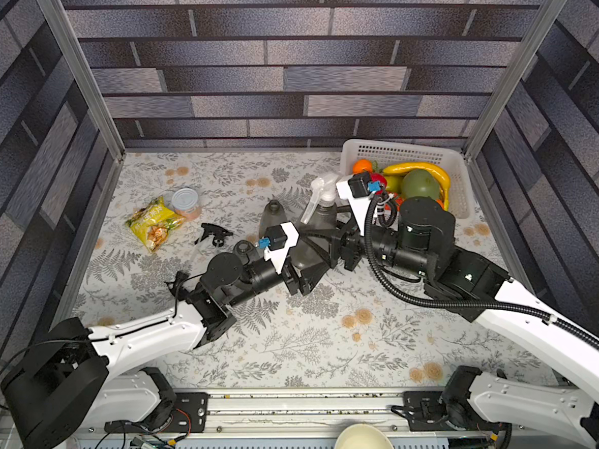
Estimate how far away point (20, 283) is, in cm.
80.2
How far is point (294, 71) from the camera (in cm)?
105.9
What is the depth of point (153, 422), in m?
0.657
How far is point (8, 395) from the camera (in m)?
0.439
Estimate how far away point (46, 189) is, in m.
0.895
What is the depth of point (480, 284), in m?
0.485
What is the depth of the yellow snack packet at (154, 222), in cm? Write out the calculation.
Edge pixels: (139, 236), (170, 208)
True span ~ 11.0 cm
Span in the image = sqrt((170 - 139)**2 + (236 - 208)**2) = 42 px
Focal length ~ 370 px
Distance = focal length * true span / span in the image = 370 * 11.0 / 42 = 96.9 cm
